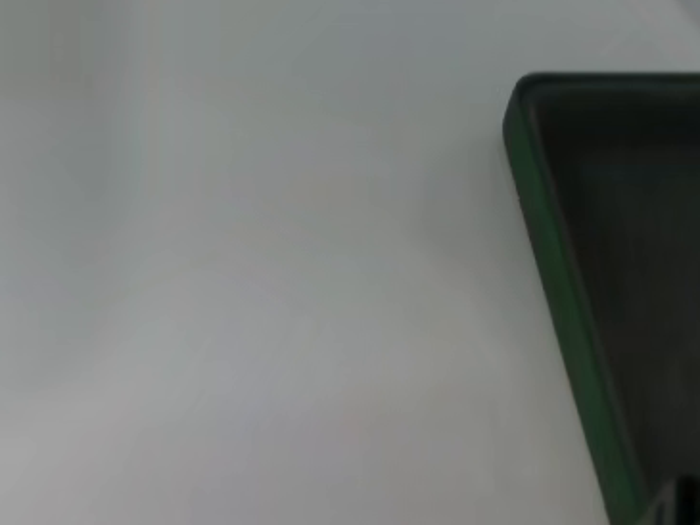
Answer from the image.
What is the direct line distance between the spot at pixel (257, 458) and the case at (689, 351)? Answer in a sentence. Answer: It's about 10.4 centimeters.
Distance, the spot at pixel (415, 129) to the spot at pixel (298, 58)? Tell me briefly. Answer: ~3.8 centimeters
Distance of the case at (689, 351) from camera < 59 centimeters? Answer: yes
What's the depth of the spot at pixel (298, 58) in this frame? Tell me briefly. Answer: 32.0 centimeters or so.
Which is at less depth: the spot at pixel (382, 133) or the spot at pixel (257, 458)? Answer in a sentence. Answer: The spot at pixel (257, 458) is closer.
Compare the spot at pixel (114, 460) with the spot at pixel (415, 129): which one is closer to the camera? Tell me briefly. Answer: Should be the spot at pixel (114, 460).
